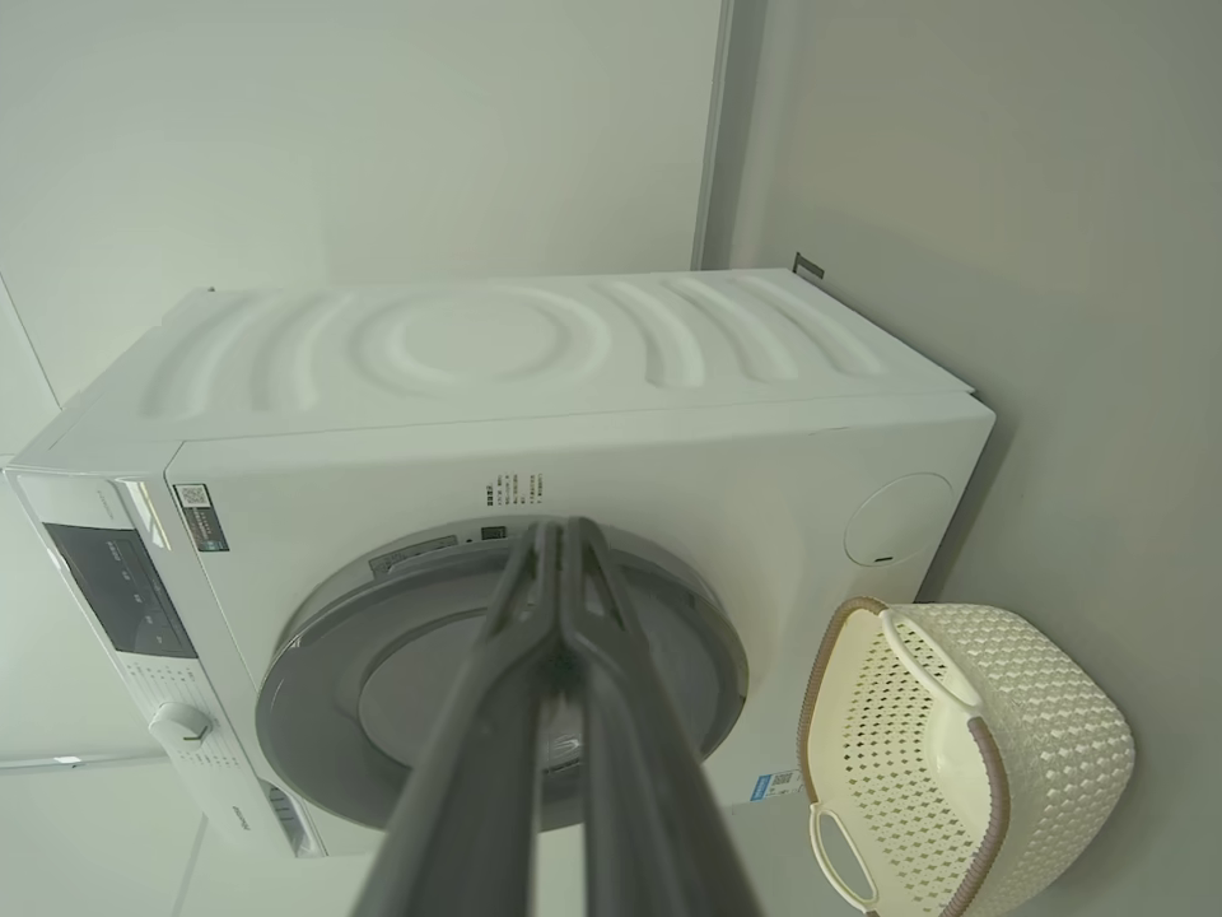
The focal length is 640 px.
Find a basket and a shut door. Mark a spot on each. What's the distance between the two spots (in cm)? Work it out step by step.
Basket: at (1053, 739), depth ≈ 43.3 cm
Shut door: at (353, 689), depth ≈ 53.9 cm
Offset across the image ≈ 52.3 cm
Depth offset = 53.9 - 43.3 = 10.6 cm
Straight-line distance = sqrt(offset across the image^2 + depth offset^2) = sqrt(52.3^2 + 10.6^2) = 53.4 cm
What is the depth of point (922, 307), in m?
0.662
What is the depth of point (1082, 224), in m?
0.471
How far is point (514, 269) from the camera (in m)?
1.031
